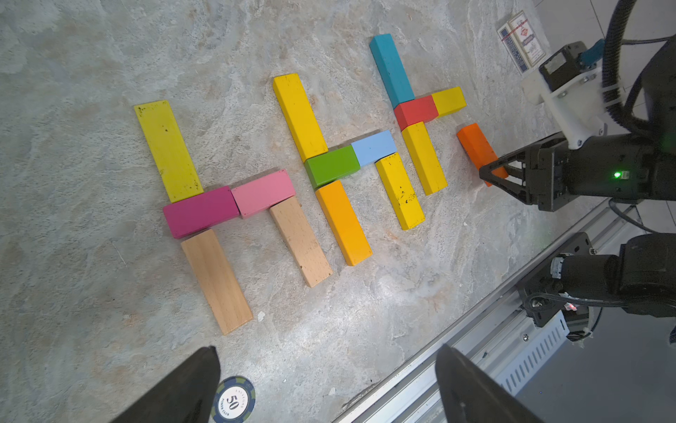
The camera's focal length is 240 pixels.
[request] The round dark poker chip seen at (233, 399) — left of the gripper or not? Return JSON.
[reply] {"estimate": true}
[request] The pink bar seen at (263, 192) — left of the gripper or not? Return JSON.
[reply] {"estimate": true}
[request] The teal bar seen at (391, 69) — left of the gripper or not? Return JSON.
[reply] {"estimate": false}
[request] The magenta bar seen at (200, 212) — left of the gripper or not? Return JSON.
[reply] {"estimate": true}
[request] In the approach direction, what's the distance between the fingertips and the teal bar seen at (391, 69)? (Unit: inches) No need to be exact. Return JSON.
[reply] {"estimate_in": 12}
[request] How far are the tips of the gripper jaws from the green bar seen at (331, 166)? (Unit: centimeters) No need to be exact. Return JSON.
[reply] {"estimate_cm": 21}
